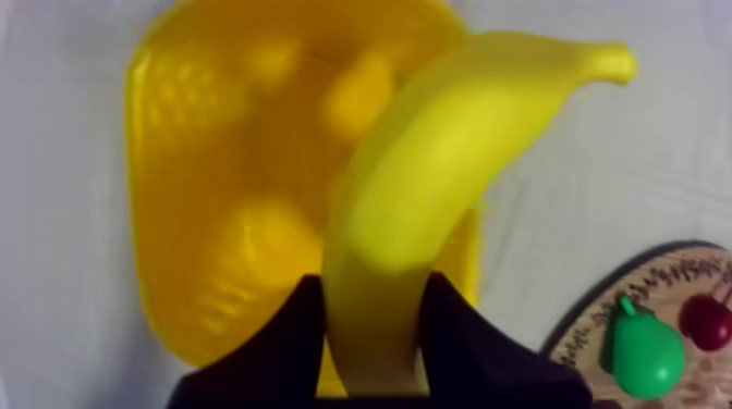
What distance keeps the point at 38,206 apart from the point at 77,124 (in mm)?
101

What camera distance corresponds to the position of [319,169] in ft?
1.002

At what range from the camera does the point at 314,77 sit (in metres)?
0.302

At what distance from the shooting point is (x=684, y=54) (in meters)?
0.294

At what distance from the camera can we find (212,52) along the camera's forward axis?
10.45 inches

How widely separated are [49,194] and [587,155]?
501 millimetres

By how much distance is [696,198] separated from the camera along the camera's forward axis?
307 millimetres

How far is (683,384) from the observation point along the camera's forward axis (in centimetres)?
32.4

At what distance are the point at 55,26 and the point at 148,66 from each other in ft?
0.766

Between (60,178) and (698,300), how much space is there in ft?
2.047

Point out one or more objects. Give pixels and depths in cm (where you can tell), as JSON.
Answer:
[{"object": "yellow basket", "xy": [195, 163], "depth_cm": 27.0}, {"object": "banana", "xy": [435, 185]}]

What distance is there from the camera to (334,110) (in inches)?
11.94

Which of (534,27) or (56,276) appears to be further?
(56,276)

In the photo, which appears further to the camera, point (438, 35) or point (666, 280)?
point (666, 280)

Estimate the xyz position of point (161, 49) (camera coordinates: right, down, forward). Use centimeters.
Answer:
(-12.6, -9.8, 22.6)

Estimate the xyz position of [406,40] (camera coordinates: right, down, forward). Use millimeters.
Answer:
(30, -120, 285)

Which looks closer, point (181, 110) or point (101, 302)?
point (181, 110)

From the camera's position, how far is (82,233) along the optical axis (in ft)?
1.107
